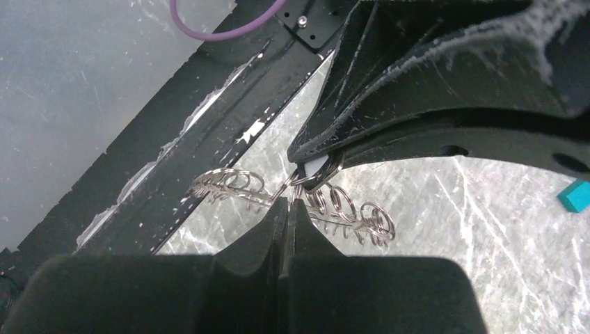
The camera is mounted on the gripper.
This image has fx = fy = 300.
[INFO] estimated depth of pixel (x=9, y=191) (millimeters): 334
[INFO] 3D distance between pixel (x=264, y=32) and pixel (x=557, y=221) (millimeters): 419
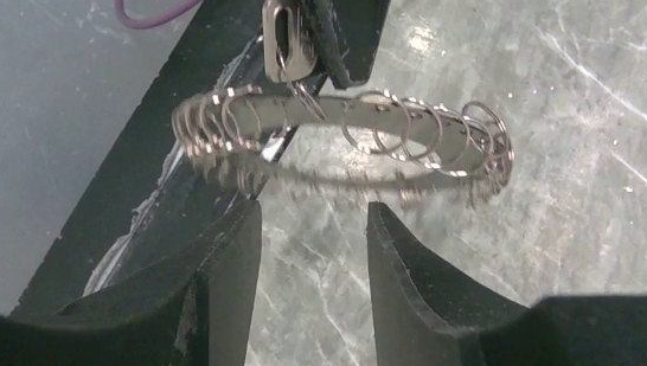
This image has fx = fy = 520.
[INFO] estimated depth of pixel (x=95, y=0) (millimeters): 423
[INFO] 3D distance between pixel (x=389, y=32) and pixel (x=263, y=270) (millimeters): 187
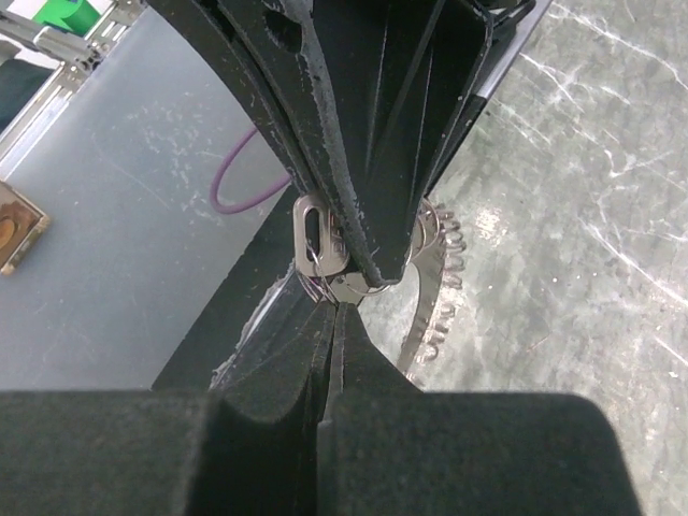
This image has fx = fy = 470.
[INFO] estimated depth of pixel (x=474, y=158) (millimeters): 386
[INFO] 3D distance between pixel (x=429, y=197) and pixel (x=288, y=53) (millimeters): 303
